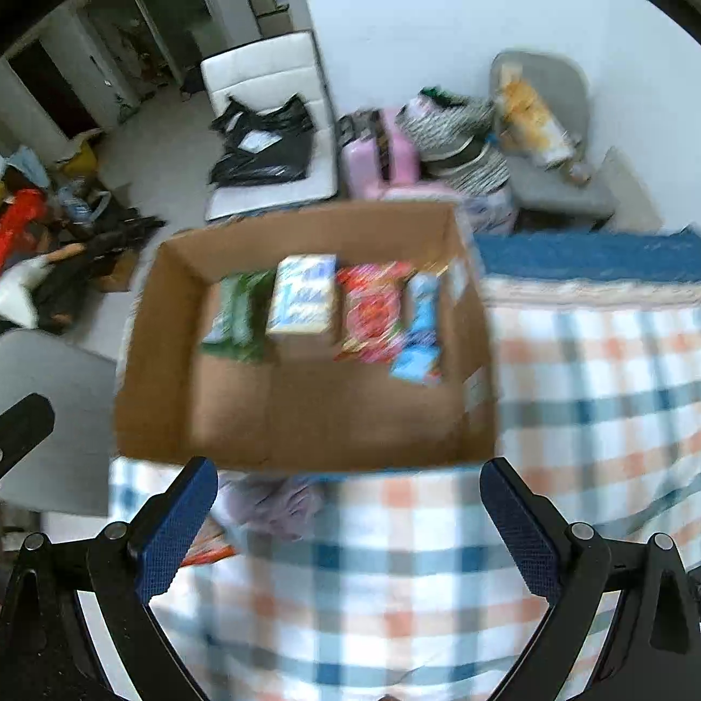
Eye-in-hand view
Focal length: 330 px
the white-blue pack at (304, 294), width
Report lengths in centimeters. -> Maybe 6.9 cm.
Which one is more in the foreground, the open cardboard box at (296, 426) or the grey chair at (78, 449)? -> The open cardboard box is closer to the camera.
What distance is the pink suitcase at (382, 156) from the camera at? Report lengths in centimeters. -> The depth is 85.9 cm.
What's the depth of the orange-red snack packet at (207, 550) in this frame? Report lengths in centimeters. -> Depth: 28.0 cm.
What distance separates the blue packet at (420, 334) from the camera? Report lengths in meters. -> The depth is 0.294 m.
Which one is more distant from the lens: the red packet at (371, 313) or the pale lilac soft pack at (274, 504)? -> The red packet, by depth.
